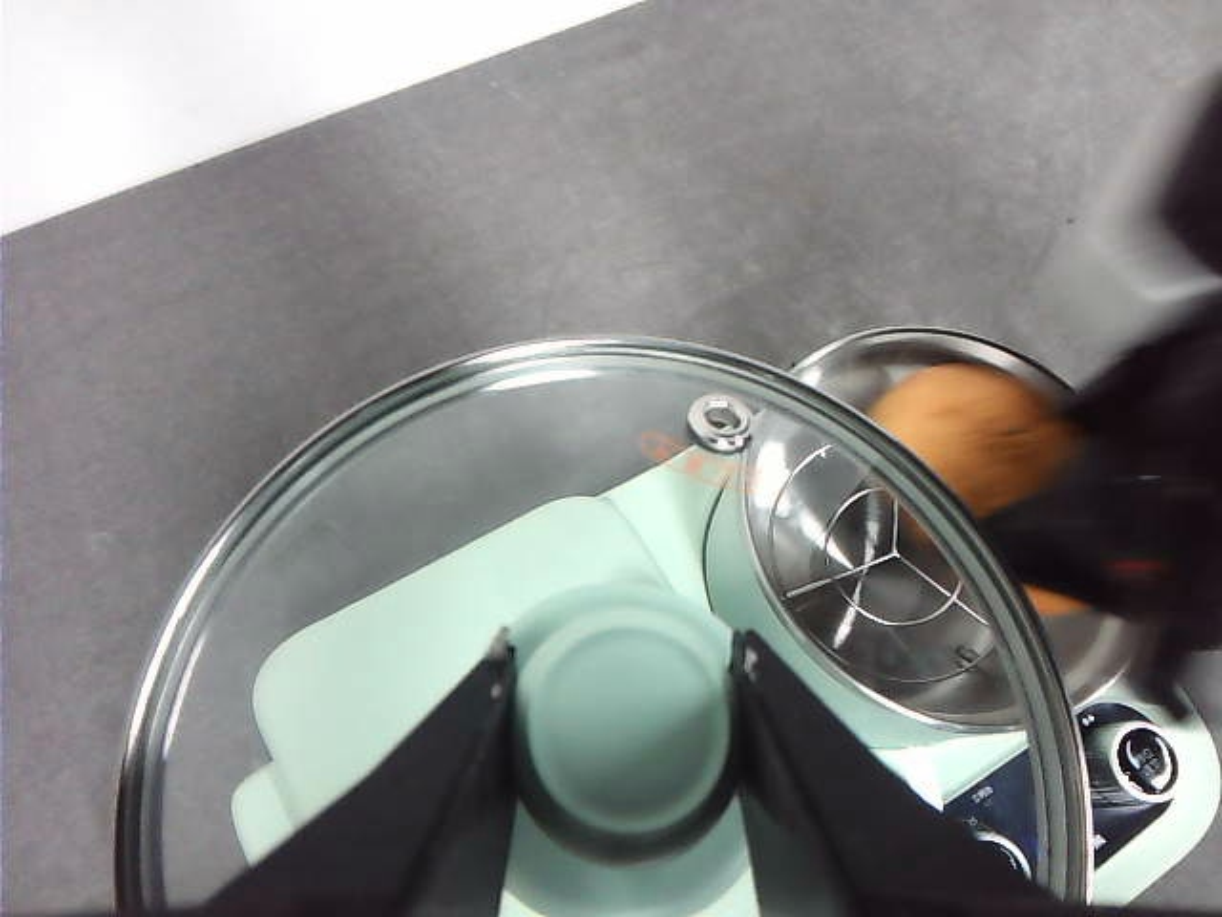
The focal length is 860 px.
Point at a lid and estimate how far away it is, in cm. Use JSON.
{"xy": [316, 677], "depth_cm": 33.3}
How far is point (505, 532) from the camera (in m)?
0.370
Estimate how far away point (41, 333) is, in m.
0.468
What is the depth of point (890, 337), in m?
0.348
